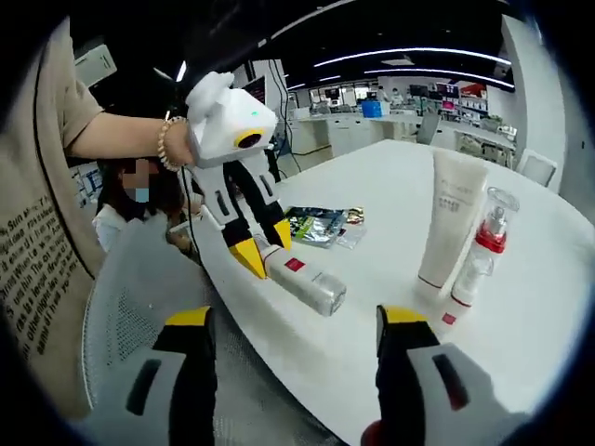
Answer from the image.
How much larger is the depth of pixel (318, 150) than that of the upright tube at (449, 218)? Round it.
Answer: roughly 136 in
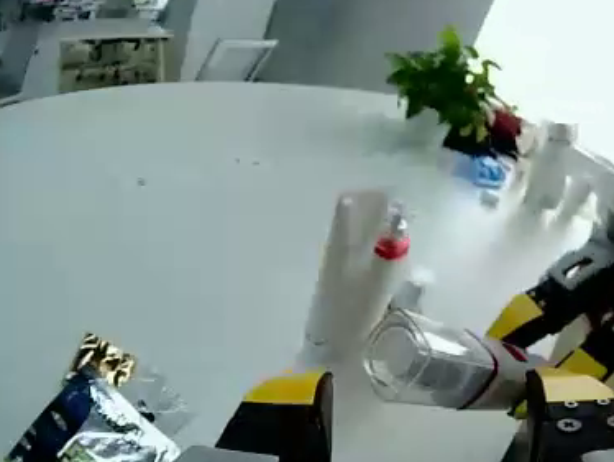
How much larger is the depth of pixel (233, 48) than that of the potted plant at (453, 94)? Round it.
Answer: roughly 8 in
